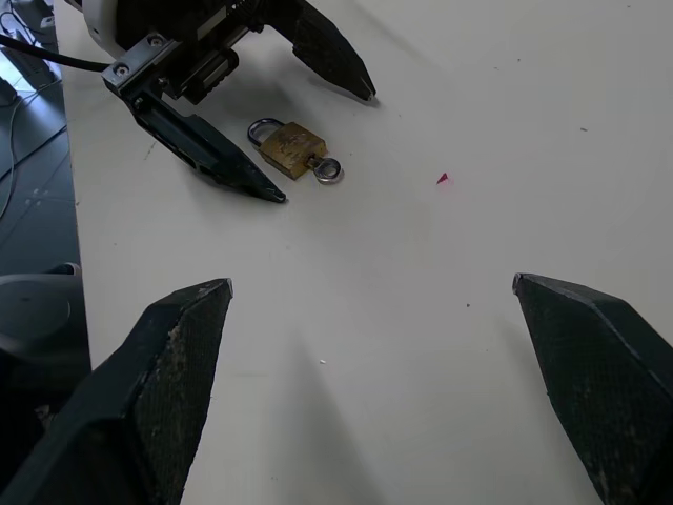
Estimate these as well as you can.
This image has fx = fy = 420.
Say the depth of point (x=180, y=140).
18.3cm
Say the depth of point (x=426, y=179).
19.0cm
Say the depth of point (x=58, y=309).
32.6cm
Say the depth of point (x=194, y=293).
8.6cm
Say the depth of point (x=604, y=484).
6.8cm
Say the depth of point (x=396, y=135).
20.6cm
